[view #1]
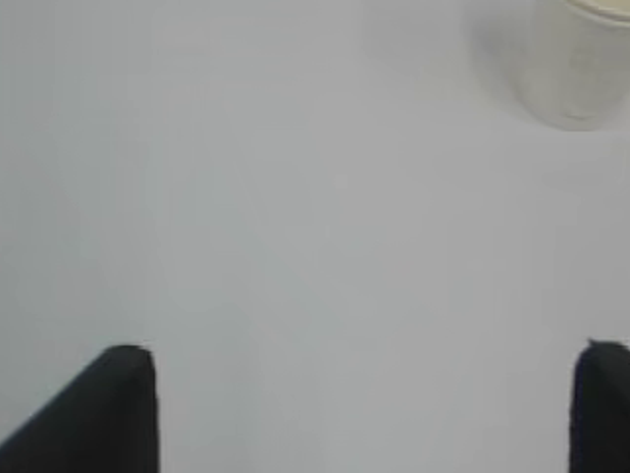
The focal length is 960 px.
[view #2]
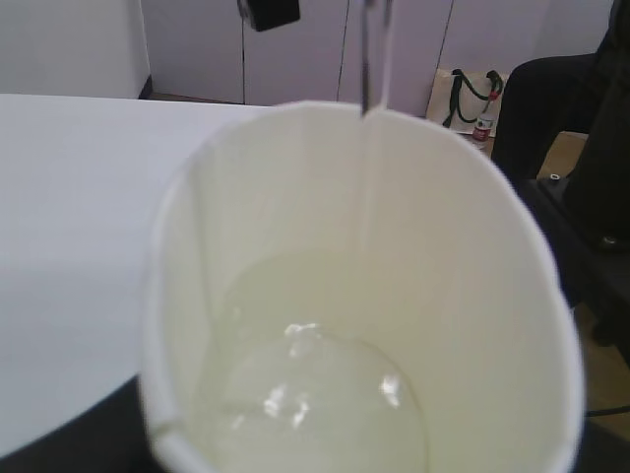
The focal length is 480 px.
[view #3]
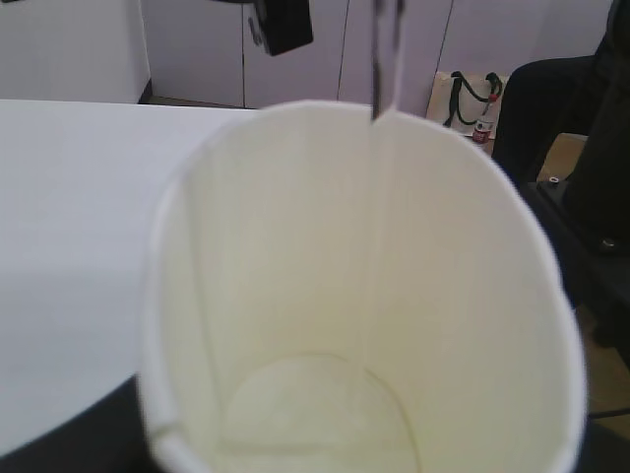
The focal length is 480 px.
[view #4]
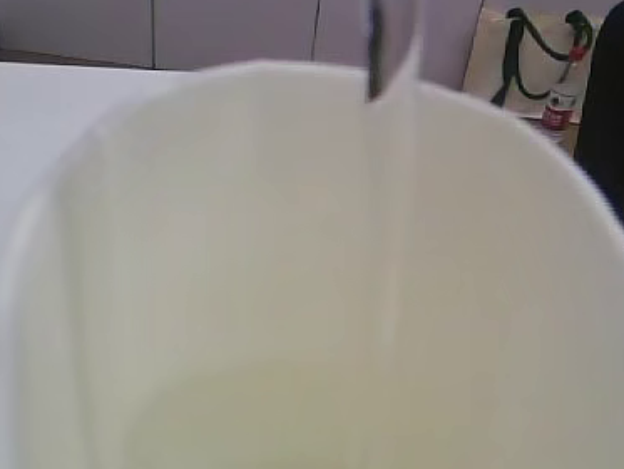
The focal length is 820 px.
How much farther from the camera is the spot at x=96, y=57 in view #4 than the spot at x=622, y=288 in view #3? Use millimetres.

1596

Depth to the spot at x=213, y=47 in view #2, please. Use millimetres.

1737

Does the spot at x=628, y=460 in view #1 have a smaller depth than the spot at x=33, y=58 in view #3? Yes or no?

yes

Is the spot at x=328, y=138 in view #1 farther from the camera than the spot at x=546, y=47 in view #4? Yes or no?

no

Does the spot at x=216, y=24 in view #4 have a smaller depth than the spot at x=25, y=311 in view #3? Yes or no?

no

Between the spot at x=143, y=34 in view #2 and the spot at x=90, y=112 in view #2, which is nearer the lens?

spot at x=90, y=112 in view #2

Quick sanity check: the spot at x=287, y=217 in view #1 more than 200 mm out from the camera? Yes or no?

yes

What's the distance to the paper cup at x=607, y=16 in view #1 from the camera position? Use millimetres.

396

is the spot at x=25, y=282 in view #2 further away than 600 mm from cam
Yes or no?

no

